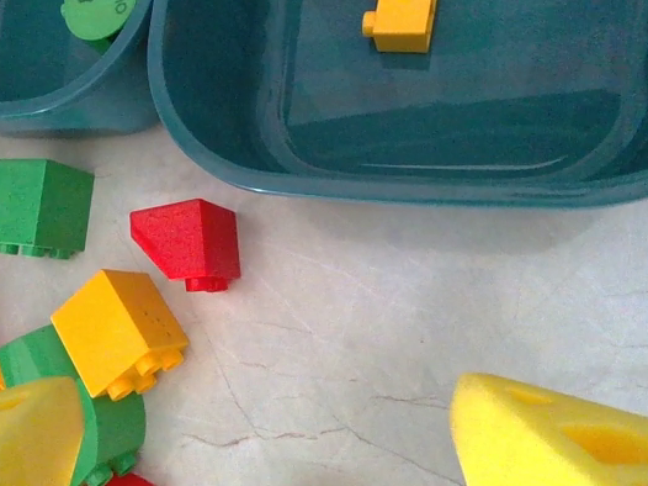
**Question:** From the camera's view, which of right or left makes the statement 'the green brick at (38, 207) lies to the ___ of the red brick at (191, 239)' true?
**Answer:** left

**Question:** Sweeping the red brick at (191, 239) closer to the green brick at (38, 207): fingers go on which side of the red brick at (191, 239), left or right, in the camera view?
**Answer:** right

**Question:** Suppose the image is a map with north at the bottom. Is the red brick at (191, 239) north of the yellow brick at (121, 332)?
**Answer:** no

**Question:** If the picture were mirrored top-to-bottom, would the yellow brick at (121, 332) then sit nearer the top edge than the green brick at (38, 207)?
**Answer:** yes

